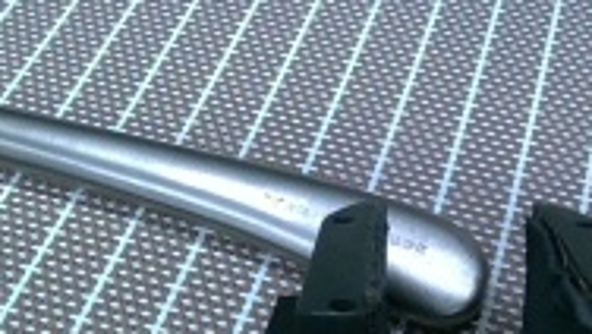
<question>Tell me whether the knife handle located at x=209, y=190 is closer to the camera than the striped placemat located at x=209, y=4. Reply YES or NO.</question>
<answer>YES</answer>
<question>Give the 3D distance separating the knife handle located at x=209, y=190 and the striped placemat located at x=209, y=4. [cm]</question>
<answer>approximately 5 cm</answer>
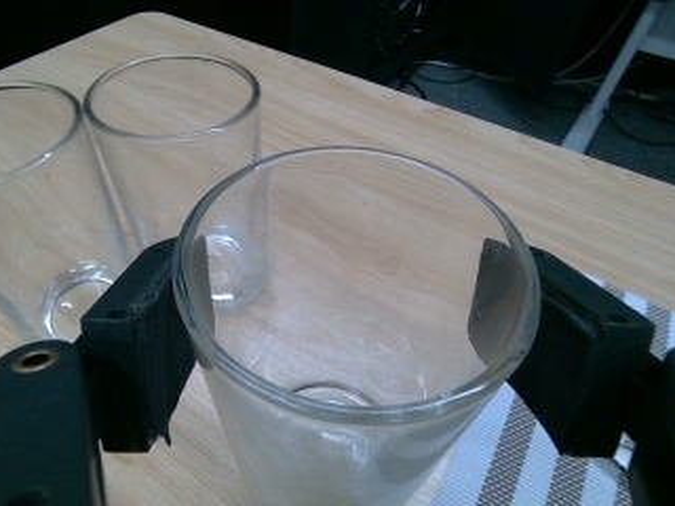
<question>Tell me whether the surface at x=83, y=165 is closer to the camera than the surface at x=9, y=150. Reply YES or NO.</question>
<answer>YES</answer>
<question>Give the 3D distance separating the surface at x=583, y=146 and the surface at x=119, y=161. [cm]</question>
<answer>approximately 156 cm</answer>
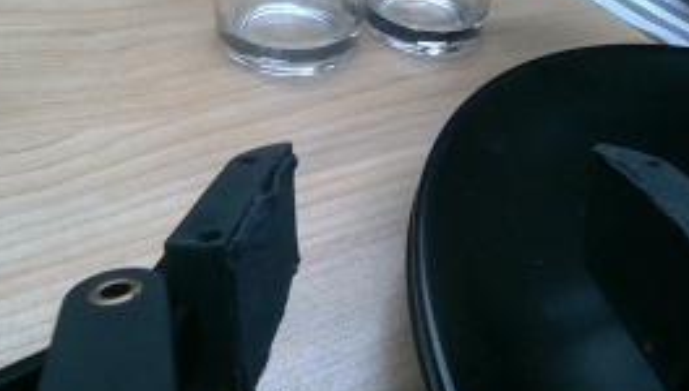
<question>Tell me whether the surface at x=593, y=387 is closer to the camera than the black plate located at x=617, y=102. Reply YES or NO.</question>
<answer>YES</answer>
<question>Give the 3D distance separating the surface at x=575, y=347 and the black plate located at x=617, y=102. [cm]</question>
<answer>approximately 9 cm</answer>
